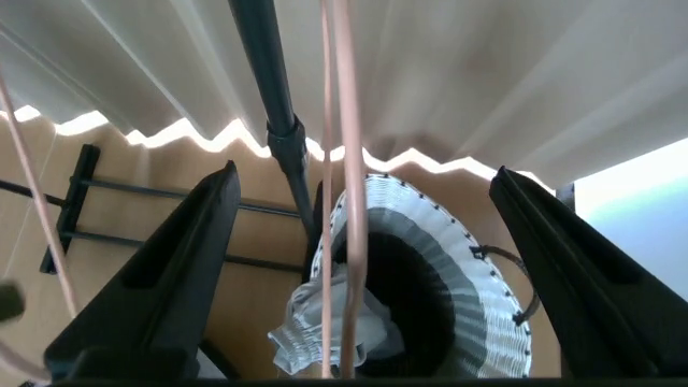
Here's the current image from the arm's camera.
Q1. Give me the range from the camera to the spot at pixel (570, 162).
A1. About 90.6 centimeters

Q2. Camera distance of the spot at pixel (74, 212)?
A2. About 96.7 centimeters

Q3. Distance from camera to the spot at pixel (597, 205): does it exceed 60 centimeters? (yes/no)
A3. Yes

